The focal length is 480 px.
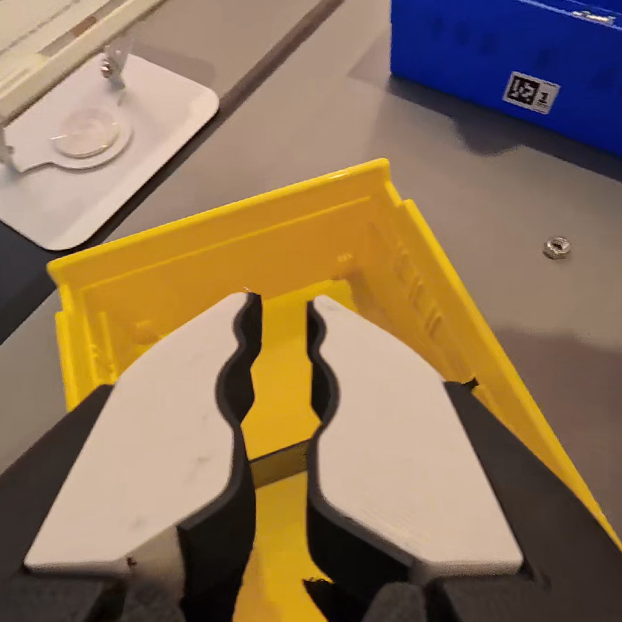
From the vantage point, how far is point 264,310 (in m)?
0.371

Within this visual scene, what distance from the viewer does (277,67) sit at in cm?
51.0

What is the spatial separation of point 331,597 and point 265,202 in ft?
0.780

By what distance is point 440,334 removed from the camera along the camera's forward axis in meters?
0.289

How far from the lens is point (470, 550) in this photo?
0.213 ft

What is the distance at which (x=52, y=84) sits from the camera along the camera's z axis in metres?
0.303

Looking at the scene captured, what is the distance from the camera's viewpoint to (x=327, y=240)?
0.345 meters

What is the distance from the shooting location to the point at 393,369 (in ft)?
0.324

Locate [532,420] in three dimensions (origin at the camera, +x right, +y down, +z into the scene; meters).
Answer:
(0.101, 0.050, 0.226)

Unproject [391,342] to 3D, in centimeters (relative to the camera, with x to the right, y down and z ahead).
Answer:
(1.7, 0.7, 10.7)

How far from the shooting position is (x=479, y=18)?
15.81 inches

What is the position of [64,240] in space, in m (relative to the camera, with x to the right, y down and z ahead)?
(-0.211, -0.060, 0.405)

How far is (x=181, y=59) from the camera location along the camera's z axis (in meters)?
0.518
